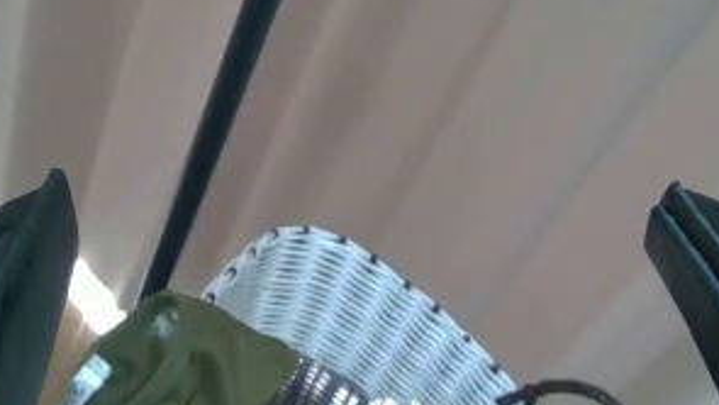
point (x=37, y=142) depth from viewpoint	95.3 cm
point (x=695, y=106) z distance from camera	92.9 cm
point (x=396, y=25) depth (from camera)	86.5 cm
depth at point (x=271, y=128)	94.4 cm
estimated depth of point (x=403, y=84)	91.2 cm
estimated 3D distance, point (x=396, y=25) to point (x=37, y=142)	45.7 cm
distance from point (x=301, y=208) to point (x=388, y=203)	11.3 cm
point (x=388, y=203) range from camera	101.4 cm
